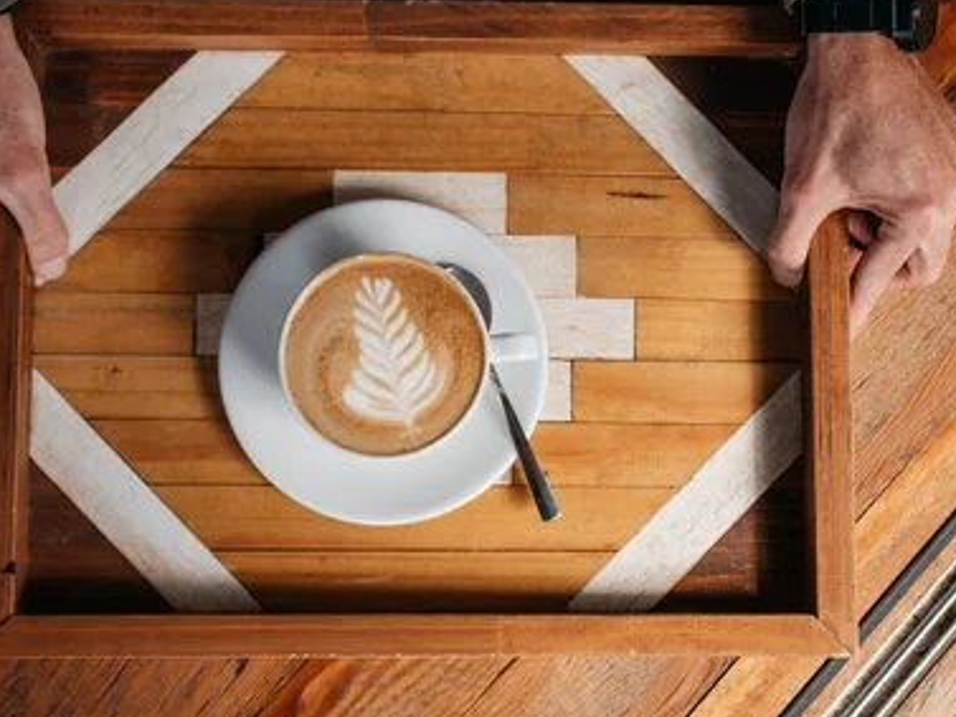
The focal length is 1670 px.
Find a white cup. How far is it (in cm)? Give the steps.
Location: (490, 348)
Endpoints: (277, 345), (538, 353)
Size in the image = sqrt((538 - 277)^2 + (353 - 345)^2) = 261 px
Real size ≈ 12.2 cm
Depth = focal length * real size / size in the image = 1670 * 12.2 / 261 = 78.1 cm
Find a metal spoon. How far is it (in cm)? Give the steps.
Location: (510, 416)
Endpoints: (462, 267), (549, 520)
Size in the image = sqrt((549 - 462)^2 + (520 - 267)^2) = 268 px
Real size ≈ 12.5 cm
Depth = focal length * real size / size in the image = 1670 * 12.5 / 268 = 77.9 cm
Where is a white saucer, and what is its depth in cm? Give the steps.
Location: (318, 457)
Endpoints: (351, 203), (391, 523)
Size in the image = sqrt((391 - 351)^2 + (523 - 203)^2) = 322 px
Real size ≈ 15.3 cm
Depth = focal length * real size / size in the image = 1670 * 15.3 / 322 = 79.4 cm
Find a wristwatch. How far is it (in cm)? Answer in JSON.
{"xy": [881, 6], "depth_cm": 78.3}
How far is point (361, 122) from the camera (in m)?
0.814
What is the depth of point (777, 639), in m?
0.772
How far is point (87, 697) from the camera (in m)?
0.832
